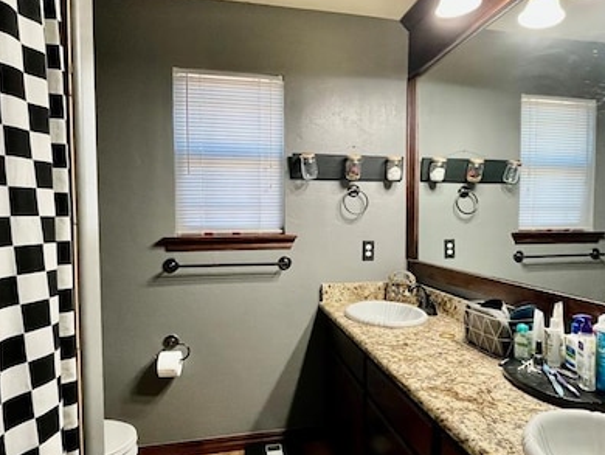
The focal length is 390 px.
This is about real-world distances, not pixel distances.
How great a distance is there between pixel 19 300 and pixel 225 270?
58.6 inches

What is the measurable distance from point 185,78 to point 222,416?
190cm

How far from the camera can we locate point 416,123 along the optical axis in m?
2.32

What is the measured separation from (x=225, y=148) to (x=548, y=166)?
159cm

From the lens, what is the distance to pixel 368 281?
2340mm

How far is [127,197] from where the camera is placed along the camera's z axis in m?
2.11

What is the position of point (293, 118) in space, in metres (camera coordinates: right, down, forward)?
(-0.04, -0.61, 2.23)

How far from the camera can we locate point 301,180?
2.24 m

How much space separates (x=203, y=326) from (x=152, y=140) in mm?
1048

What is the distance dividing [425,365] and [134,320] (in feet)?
5.15

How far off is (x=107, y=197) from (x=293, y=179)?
39.0 inches

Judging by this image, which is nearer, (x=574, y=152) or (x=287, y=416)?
(x=574, y=152)

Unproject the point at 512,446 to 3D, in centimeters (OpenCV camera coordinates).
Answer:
(45, 47, 80)

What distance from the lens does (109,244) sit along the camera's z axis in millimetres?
2092

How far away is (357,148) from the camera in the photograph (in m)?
2.30

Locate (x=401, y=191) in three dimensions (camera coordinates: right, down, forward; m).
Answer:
(0.61, -0.21, 2.35)

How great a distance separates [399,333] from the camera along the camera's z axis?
163 cm

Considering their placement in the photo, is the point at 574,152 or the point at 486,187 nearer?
the point at 574,152

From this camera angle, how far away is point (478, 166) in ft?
6.60

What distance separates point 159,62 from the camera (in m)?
2.13

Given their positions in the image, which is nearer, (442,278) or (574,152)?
(574,152)
